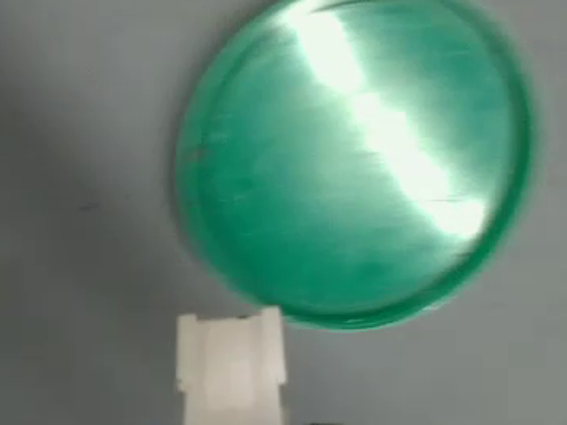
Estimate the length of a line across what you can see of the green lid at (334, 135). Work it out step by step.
Physical size ≈ 8.6 cm
Endpoints: (206, 72), (509, 223)
Size in pixels = √((509 - 206)² + (223 - 72)²) = 339 px
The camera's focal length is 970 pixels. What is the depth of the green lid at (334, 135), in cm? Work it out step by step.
Distance = focal length · physical size / size in pixels = 970 · 8.6 / 339 = 24.6 cm
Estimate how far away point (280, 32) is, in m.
0.222
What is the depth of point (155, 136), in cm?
23.0
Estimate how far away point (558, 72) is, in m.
0.237
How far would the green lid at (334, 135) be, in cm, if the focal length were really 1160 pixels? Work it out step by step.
Distance = focal length · physical size / size in pixels = 1160 · 8.6 / 339 = 29.4 cm
